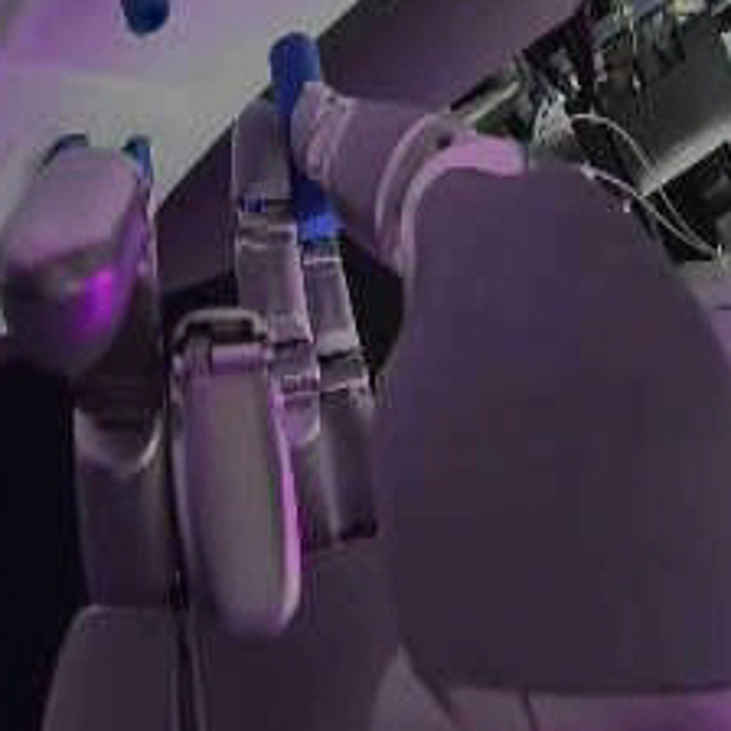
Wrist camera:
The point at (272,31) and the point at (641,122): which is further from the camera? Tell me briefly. The point at (641,122) is deeper.
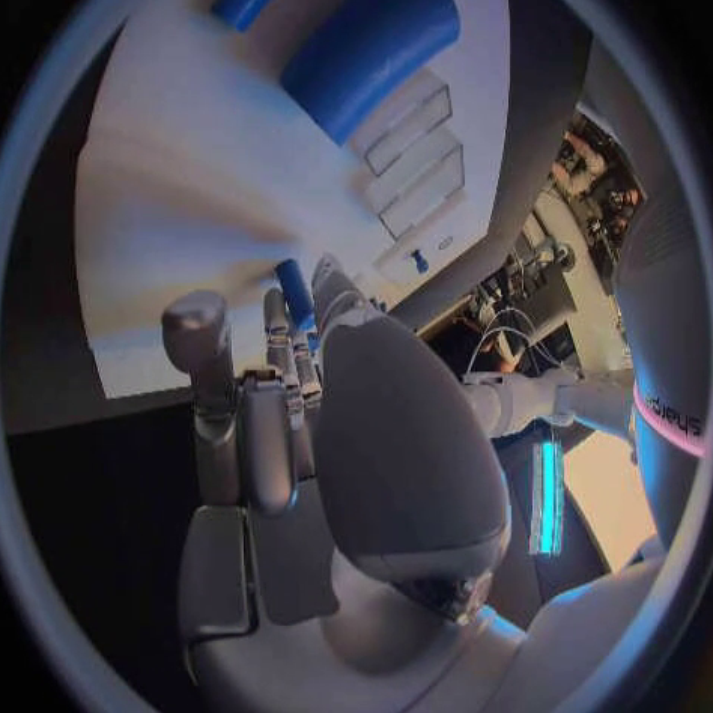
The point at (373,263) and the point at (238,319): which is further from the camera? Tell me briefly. The point at (373,263) is deeper.
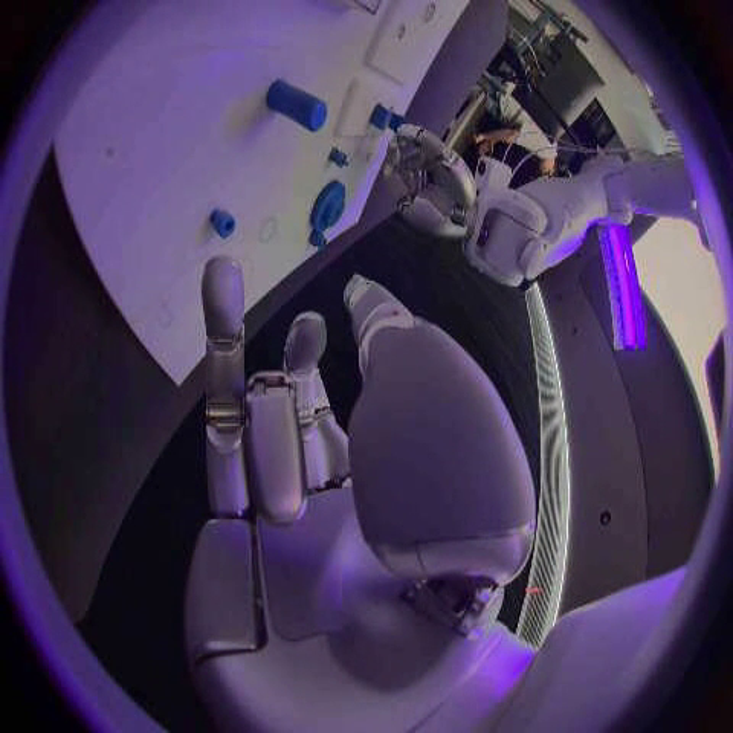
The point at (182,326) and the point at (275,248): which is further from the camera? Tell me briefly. The point at (275,248) is deeper.
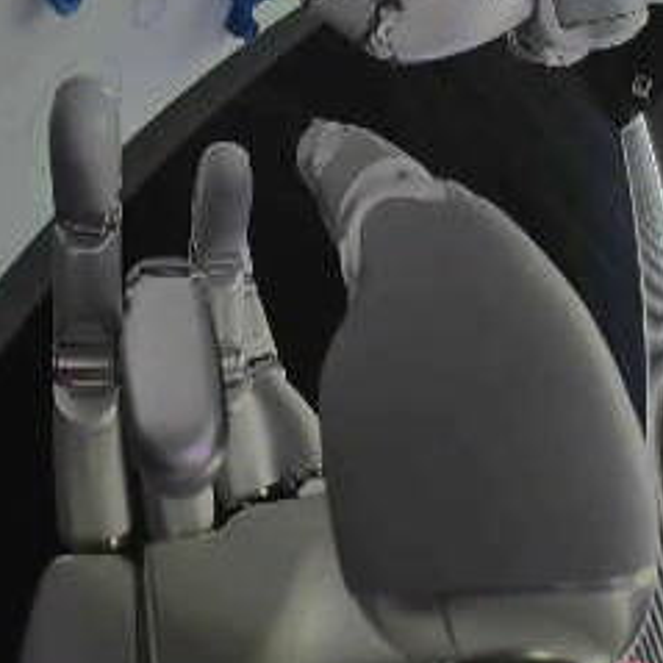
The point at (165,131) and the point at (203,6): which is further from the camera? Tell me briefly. The point at (165,131) is deeper.
